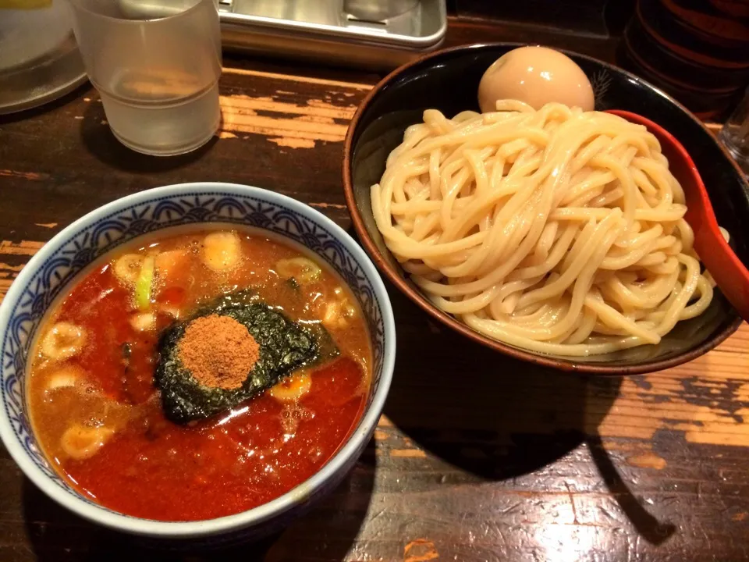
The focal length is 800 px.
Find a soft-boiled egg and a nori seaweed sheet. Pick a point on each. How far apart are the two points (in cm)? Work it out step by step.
Soft-boiled egg: pixel (535, 80), depth ~ 40.2 cm
Nori seaweed sheet: pixel (264, 372), depth ~ 30.1 cm
Difference in the image plane ~ 18.1 cm
Depth difference = 40.2 - 30.1 = 10.1 cm
Total distance = sqrt(difference in the image plane**2 + depth difference**2) = sqrt(18.1**2 + 10.1**2) = 20.7 cm
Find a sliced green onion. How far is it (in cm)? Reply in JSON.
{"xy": [144, 284], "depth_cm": 31.6}
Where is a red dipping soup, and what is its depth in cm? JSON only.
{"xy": [126, 396], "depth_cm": 29.4}
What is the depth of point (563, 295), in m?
0.369
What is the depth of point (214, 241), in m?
0.327
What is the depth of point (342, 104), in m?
0.473
